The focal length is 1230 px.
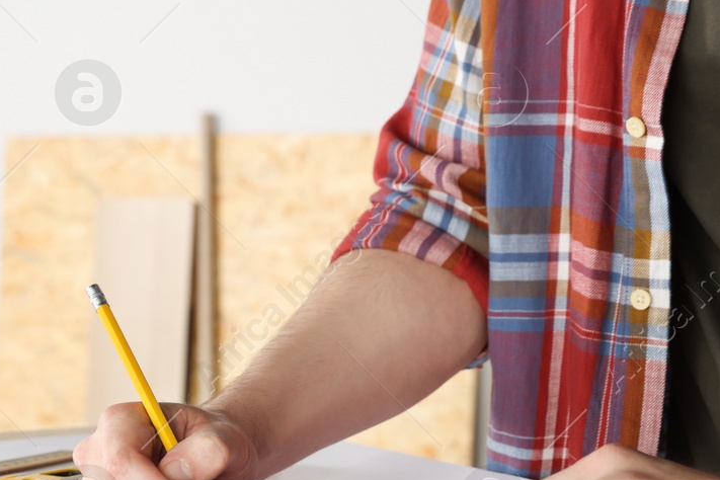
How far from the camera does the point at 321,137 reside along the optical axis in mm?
3189

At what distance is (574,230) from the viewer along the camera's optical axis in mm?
1283

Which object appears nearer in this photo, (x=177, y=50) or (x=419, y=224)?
(x=419, y=224)

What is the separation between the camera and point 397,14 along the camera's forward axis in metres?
3.13

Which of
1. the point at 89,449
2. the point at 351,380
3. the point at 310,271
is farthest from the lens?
the point at 310,271

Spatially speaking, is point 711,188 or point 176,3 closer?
point 711,188

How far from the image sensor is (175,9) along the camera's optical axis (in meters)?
3.45

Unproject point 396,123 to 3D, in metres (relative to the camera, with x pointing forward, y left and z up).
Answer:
(1.44, -0.04, 0.14)

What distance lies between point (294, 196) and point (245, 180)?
0.17m

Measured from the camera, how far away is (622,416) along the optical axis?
1.24 metres

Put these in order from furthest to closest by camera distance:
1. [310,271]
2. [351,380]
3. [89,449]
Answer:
[310,271] > [351,380] > [89,449]

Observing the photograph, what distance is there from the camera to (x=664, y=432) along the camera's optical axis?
49.0 inches

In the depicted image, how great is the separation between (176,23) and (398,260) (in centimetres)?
232

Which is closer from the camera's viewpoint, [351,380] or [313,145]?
[351,380]

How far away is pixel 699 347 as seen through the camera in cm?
123

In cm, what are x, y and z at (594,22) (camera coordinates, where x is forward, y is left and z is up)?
(127, -24, 22)

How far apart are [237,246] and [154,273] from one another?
0.86 ft

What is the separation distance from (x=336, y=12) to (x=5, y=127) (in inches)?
47.2

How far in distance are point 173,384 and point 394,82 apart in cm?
98

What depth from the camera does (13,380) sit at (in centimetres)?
354

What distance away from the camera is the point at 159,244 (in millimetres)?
3337

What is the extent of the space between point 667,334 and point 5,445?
69 cm

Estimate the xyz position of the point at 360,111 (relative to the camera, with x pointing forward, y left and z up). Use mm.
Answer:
(3170, 2, 327)
